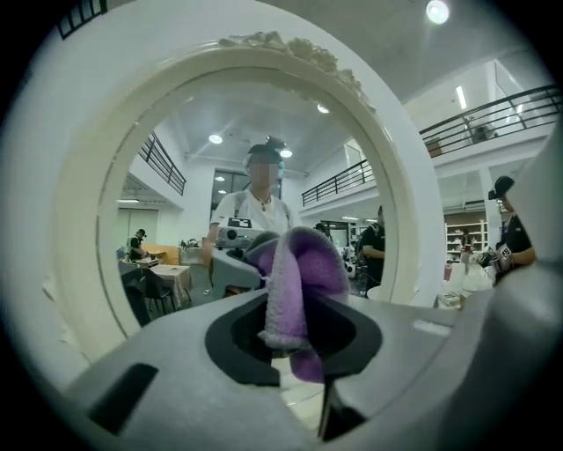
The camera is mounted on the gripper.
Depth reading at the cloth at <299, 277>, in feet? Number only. 0.3
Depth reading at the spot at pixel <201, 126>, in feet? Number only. 11.7
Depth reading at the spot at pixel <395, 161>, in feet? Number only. 0.7
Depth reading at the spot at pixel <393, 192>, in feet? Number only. 0.8
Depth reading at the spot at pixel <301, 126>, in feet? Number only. 13.4
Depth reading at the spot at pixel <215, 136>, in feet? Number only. 13.4
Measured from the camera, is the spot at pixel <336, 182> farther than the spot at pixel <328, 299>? Yes.
